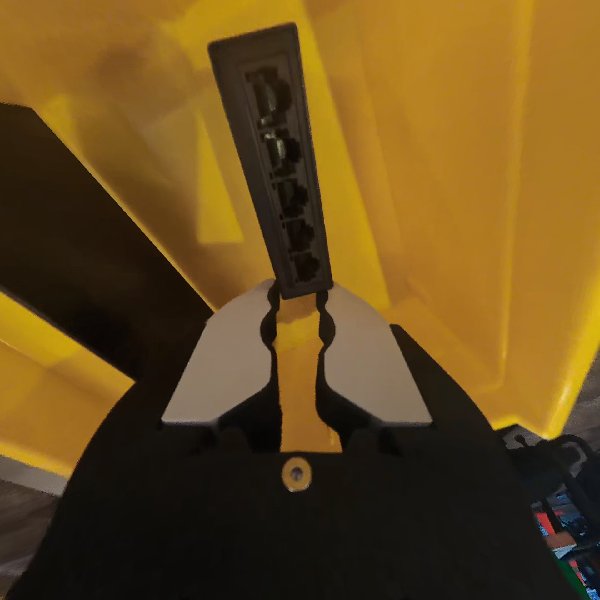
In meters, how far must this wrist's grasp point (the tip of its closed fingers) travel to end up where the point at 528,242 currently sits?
0.097

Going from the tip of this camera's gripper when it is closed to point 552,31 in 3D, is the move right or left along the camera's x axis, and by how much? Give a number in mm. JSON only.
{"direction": "right", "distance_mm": 50}

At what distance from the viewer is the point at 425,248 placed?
0.440 ft

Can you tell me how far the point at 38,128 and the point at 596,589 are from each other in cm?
584.9

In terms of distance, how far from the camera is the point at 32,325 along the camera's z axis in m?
0.164

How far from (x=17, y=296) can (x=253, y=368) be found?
6.8 cm

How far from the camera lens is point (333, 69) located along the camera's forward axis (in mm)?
109

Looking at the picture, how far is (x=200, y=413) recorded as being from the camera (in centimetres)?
6.4

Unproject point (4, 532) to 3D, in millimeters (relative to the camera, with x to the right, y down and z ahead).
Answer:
(-2195, 1724, 1868)

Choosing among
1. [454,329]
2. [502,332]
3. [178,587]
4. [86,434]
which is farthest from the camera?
[86,434]

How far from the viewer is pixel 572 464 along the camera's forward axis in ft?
3.697

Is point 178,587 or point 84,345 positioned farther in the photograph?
point 84,345

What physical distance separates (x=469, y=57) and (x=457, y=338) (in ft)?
0.417

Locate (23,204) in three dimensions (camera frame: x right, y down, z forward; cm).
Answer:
(-9.0, -3.1, 8.2)

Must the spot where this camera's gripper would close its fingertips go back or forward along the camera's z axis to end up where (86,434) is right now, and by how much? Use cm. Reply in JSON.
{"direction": "forward", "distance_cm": 4.6}

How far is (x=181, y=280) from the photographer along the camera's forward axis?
5.84 inches

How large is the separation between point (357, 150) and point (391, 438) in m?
0.129

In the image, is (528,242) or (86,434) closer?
(528,242)

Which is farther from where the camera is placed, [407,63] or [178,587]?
[407,63]

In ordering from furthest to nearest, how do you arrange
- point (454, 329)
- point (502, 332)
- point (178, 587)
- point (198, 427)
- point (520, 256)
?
point (454, 329) > point (502, 332) > point (520, 256) > point (198, 427) > point (178, 587)

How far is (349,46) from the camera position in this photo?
0.106 metres

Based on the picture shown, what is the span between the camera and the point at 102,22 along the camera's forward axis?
7.9cm

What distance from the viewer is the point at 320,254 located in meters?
0.102

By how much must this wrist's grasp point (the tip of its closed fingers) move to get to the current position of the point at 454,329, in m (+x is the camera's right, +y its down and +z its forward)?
(0.090, 0.027, 0.002)

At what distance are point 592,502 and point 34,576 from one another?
177.8 centimetres

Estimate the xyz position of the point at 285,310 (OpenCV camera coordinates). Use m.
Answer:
(-0.010, 0.008, 0.182)

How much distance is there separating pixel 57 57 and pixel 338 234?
0.132 meters
